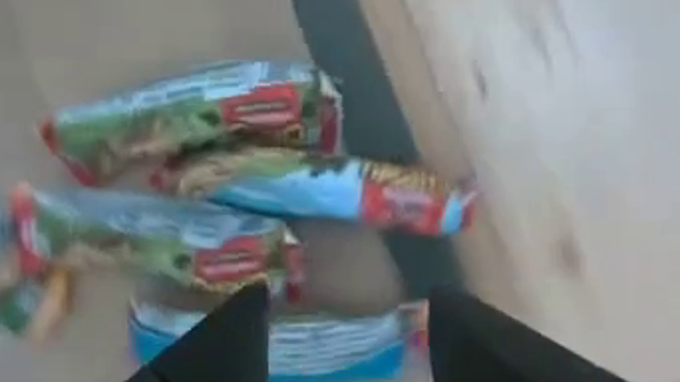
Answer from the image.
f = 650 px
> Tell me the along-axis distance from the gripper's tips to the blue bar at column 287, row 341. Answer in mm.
around 121 mm
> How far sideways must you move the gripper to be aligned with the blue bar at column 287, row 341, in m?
left by 0.012 m
